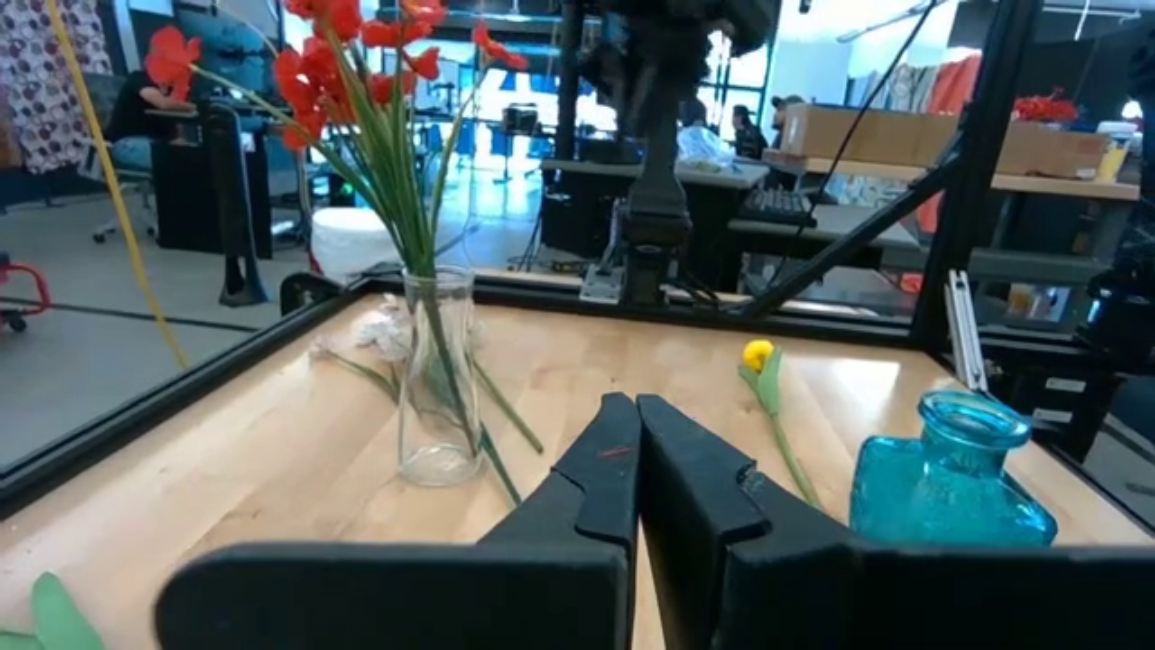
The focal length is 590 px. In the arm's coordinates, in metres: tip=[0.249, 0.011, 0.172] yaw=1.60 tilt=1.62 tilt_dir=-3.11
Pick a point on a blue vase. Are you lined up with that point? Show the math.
Blue vase: pixel (935, 495)
Going straight down, the gripper lands: below the picture
Offset right in the picture ≈ 0.157 m
Offset up in the picture ≈ 0.130 m
Picture right, in the arm's axes = (cos(yaw), sin(yaw)) = (cos(1.60), sin(1.60)) = (-0.029, 1.000)
Picture up, in the arm's axes = (-sin(yaw), cos(yaw)) = (-1.000, -0.029)
Move = offset right × picture right + offset up × picture up = 0.157 × (-0.029, 1.000) + 0.130 × (-1.000, -0.029) = (-0.135, 0.153) m
Target = tip + move = (0.249, 0.011) + (-0.135, 0.153) = (0.114, 0.164) m
Length of the move = √((-0.135)² + 0.153²) = 0.204 m
Lined up (within 0.02 m)? 0.204 ≥ 0.02, so no
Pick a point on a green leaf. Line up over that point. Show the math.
Green leaf: pixel (55, 616)
Going straight down, the gripper lands: below the picture
Offset right in the picture ≈ -0.248 m
Offset up in the picture ≈ 0.124 m
Picture right, in the arm's axes = (cos(yaw), sin(yaw)) = (cos(1.60), sin(1.60)) = (-0.029, 1.000)
Picture up, in the arm's axes = (-sin(yaw), cos(yaw)) = (-1.000, -0.029)
Move = offset right × picture right + offset up × picture up = -0.248 × (-0.029, 1.000) + 0.124 × (-1.000, -0.029) = (-0.117, -0.252) m
Target = tip + move = (0.249, 0.011) + (-0.117, -0.252) = (0.132, -0.241) m
Length of the move = √((-0.117)² + (-0.252)²) = 0.278 m
Already lined up (within 0.02 m)? 0.278 ≥ 0.02, so no
